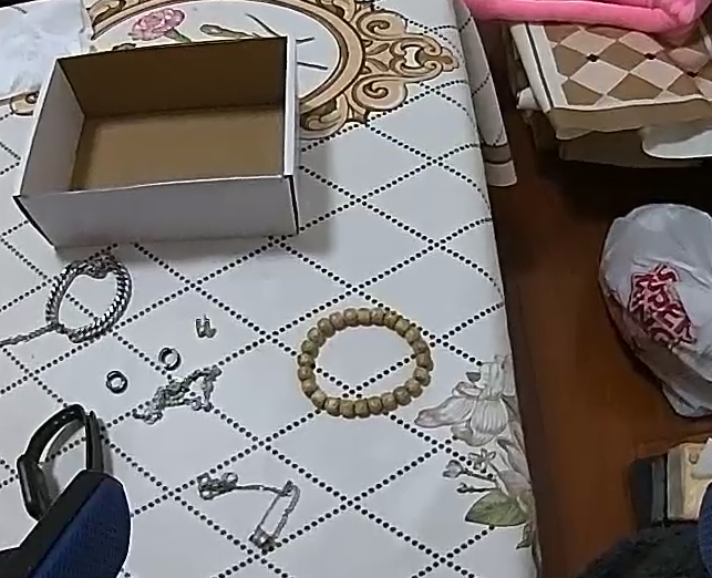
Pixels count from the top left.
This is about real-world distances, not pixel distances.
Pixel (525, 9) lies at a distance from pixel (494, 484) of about 68.7cm.
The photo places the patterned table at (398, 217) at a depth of 45.4cm.
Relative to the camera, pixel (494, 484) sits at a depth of 37.8cm.
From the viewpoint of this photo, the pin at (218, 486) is 37.8cm away.
